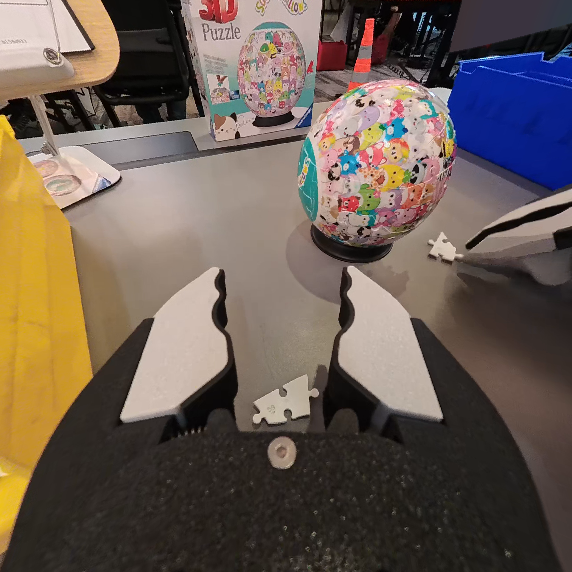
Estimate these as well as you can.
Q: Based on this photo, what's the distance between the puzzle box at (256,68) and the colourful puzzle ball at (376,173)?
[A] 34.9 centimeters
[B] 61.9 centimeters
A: A
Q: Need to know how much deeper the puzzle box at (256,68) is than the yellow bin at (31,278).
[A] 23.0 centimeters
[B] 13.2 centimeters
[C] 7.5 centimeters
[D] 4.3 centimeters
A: A
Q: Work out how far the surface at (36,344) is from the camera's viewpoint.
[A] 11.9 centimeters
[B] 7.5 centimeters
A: A
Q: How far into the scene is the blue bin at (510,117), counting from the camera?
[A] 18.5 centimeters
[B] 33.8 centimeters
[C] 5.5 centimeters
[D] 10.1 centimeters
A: B
